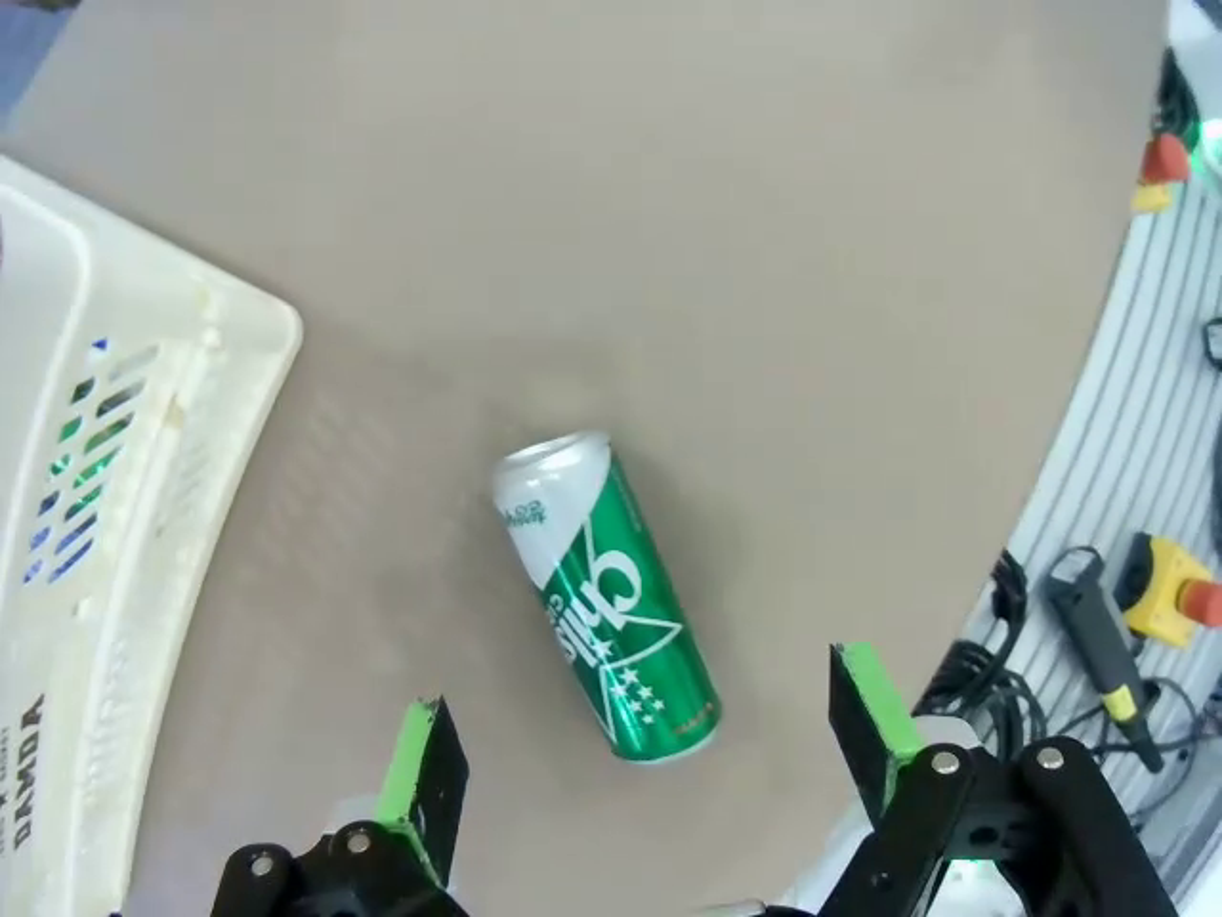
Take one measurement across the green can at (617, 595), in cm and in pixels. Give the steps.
Real size ~ 4.9 cm
Endpoints: (551, 625), (667, 574)
Size in pixels = sqrt((667 - 551)**2 + (625 - 574)**2) = 127 px
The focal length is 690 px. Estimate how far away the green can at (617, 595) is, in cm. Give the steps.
Distance from the camera = focal length * real size / size in pixels = 690 * 4.9 / 127 = 26.6 cm
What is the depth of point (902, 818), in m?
0.085
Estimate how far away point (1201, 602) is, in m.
0.405
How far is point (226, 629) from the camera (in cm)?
28.7
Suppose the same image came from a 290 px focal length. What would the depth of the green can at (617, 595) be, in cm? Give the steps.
Distance from the camera = focal length * real size / size in pixels = 290 * 4.9 / 127 = 11.2 cm
